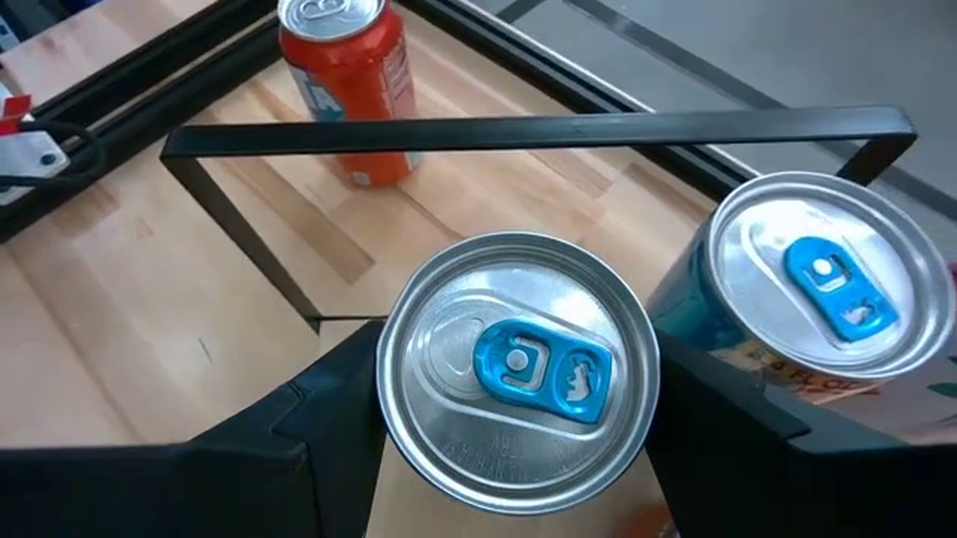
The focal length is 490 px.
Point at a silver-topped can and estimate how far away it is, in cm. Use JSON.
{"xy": [516, 372], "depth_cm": 8.8}
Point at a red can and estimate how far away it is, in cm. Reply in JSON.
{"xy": [340, 35], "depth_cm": 23.8}
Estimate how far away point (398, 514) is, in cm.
20.9
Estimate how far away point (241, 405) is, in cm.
27.8
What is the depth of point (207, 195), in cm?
15.1
